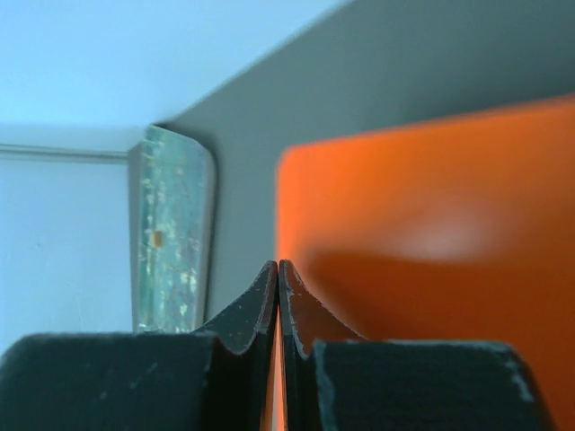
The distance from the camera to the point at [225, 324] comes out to 8.0 cm.
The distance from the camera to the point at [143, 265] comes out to 69.6 cm.
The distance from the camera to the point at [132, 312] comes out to 93.8 cm.
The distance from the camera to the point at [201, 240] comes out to 41.9 cm.
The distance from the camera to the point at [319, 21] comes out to 24.2 cm.
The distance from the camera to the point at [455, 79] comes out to 16.2 cm.
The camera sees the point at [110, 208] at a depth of 90.4 cm.
